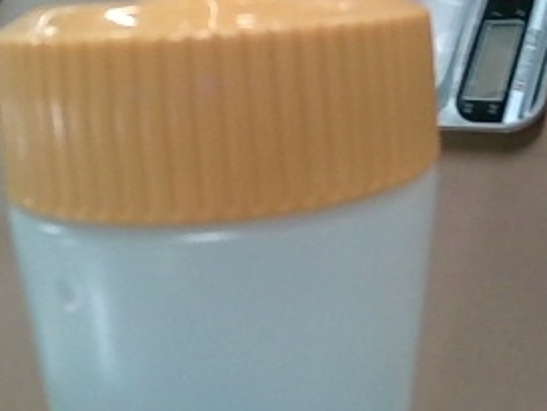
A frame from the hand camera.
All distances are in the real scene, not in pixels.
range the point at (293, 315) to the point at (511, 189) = 0.33 m
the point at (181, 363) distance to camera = 0.10 m
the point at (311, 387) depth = 0.10 m
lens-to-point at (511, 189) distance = 0.40 m
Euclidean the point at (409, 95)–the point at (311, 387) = 0.04 m
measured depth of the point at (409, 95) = 0.09 m
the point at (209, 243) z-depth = 0.09 m
